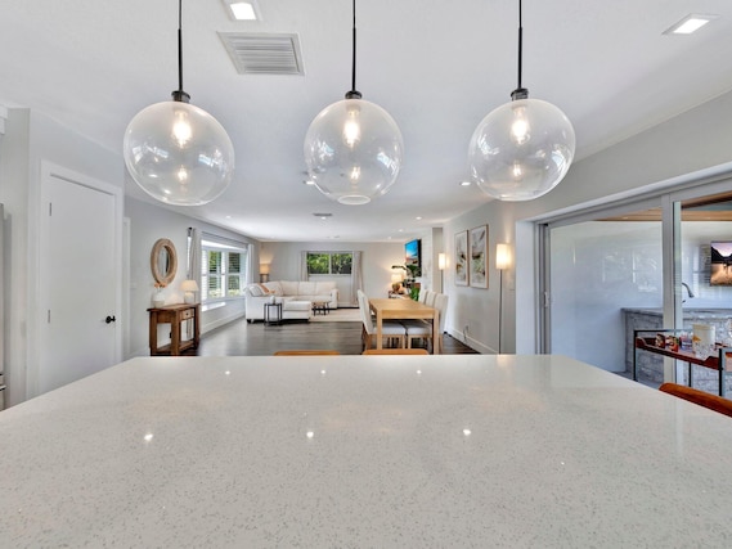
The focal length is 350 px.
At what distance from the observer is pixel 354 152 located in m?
1.08

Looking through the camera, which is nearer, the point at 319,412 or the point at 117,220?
the point at 319,412

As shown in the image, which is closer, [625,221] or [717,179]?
[717,179]

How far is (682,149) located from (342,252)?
10090 millimetres

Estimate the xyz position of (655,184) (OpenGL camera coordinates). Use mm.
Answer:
(2055, 642, -2509)

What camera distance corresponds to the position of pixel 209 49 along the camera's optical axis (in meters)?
1.63

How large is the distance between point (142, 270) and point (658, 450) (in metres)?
5.83

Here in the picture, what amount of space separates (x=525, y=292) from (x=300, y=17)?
390cm

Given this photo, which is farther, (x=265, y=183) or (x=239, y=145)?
(x=265, y=183)

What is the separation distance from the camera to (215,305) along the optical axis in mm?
7797

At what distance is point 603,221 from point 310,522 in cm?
395

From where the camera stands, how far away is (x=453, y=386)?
1229 mm

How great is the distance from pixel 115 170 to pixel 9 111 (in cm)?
77

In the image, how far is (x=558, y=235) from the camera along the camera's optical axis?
415 centimetres

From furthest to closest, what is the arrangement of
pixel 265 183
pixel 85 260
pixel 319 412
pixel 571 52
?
pixel 265 183, pixel 85 260, pixel 571 52, pixel 319 412

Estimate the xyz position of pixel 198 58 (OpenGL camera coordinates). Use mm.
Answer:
(-824, 1064, -1695)

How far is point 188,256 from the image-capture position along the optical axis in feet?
21.1

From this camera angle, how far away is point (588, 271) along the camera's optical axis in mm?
3807

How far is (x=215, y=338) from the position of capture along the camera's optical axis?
6.49 meters

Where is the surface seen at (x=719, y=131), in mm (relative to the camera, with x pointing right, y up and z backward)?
(2038, 825, -2042)

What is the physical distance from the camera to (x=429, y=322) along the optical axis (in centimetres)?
542

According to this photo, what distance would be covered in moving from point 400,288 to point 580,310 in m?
6.83

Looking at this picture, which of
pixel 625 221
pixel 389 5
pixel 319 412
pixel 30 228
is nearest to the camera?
pixel 319 412
